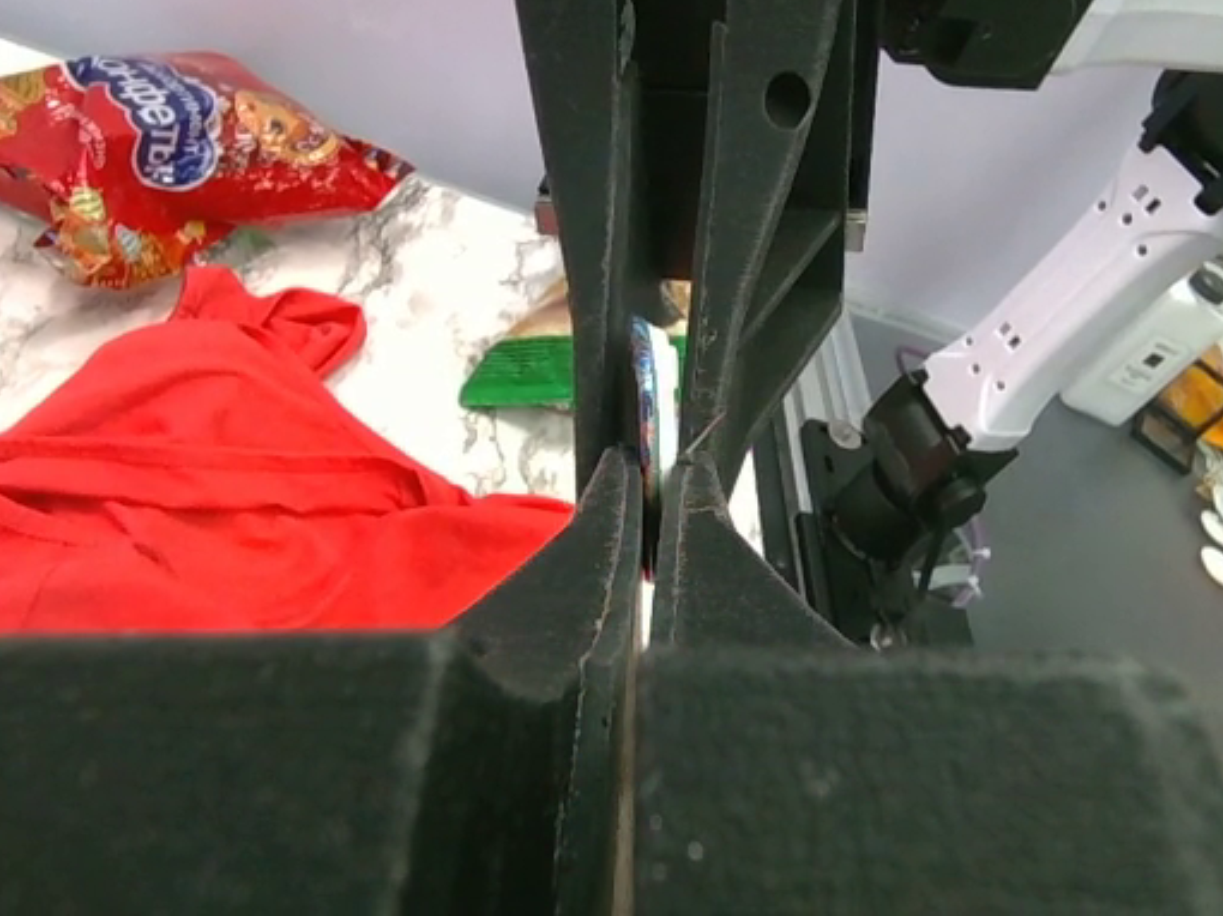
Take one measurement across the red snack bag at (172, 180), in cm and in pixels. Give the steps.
Real span ~ 12.1 cm
Endpoints: (143, 58), (191, 259)
Span in the image = sqrt((191 - 143)**2 + (259 - 58)**2) = 207 px
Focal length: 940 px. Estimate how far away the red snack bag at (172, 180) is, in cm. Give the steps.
Distance = focal length * real span / span in the image = 940 * 12.1 / 207 = 54.9 cm
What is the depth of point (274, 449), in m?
0.493
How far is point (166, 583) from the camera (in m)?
0.400
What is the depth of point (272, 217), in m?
0.588
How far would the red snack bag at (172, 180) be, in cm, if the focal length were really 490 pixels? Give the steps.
Distance = focal length * real span / span in the image = 490 * 12.1 / 207 = 28.6 cm
